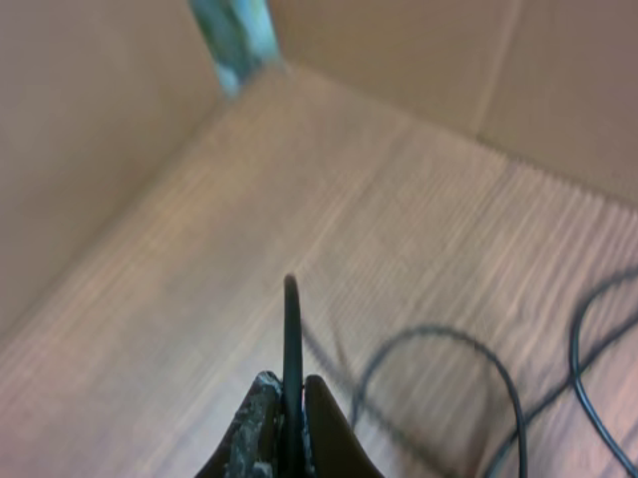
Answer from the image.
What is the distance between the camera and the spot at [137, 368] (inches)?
12.4 inches.

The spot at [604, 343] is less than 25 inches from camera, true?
Yep.

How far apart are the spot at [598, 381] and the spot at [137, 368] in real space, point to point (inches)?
12.4 inches.

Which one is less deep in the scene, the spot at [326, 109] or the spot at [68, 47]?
The spot at [68, 47].

